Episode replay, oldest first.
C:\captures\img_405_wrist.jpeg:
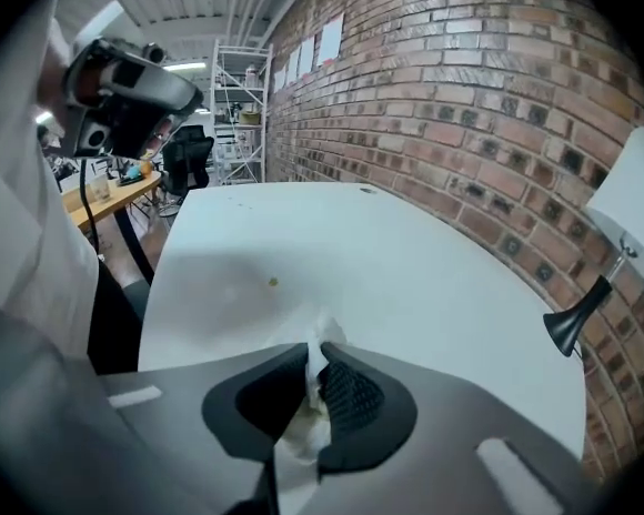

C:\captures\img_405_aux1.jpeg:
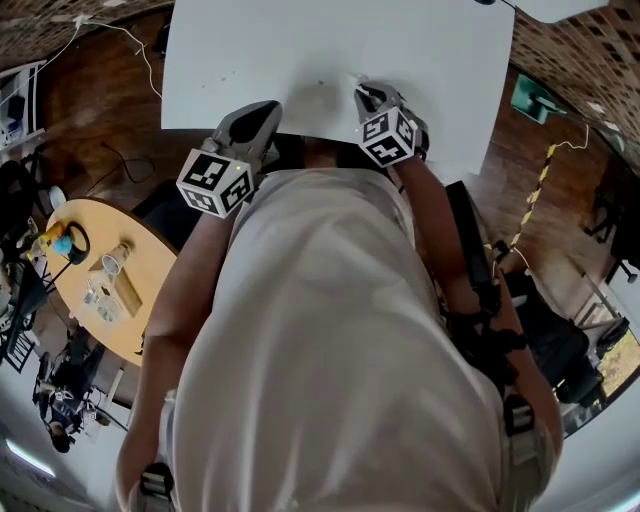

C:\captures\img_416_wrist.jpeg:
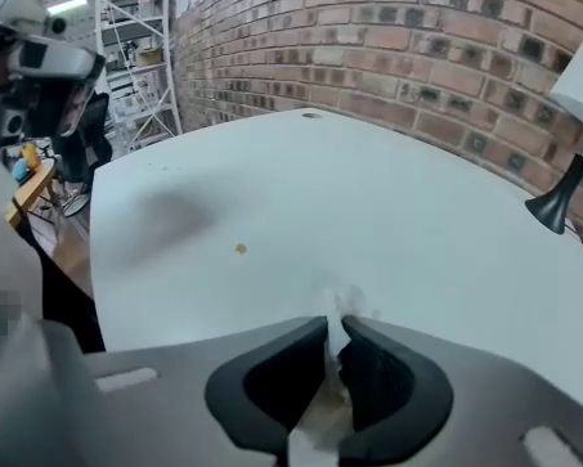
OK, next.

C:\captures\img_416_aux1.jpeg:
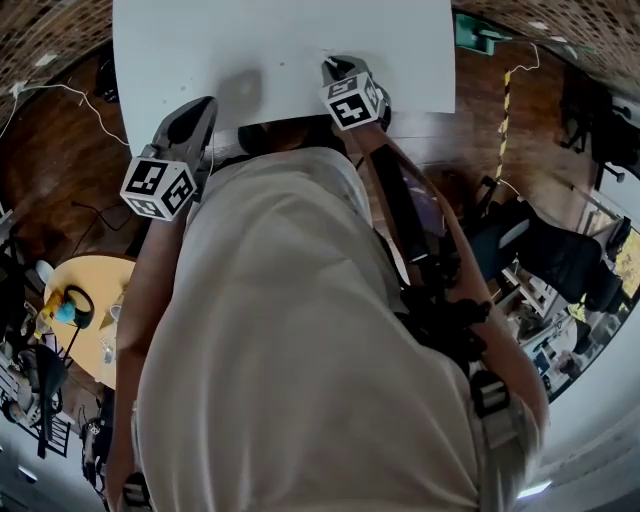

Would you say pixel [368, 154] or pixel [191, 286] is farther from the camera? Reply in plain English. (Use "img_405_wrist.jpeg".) That's pixel [368, 154].
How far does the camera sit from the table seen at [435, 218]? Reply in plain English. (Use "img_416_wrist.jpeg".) That's 17.9 centimetres.
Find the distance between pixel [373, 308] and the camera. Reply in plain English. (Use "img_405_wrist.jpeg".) It's 15.1 centimetres away.
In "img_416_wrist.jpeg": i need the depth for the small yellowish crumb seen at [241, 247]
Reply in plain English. The camera is 16.3 centimetres from the small yellowish crumb seen at [241, 247].
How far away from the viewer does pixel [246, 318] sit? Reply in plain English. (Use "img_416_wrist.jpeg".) Its depth is about 12.2 centimetres.
